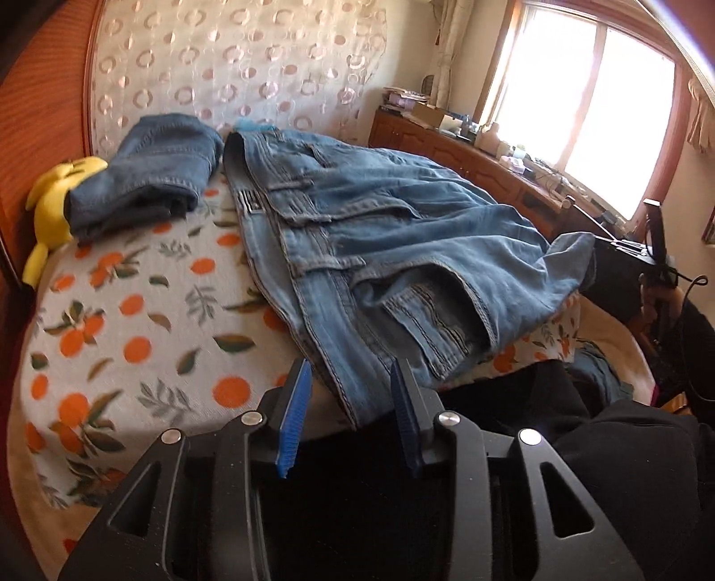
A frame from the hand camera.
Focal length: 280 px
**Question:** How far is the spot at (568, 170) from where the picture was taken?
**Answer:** The depth is 1090mm.

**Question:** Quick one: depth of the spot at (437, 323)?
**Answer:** Somewhere near 170mm.

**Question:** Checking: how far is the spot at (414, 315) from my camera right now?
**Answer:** Estimated at 168mm.

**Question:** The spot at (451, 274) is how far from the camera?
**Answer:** Depth: 183mm.

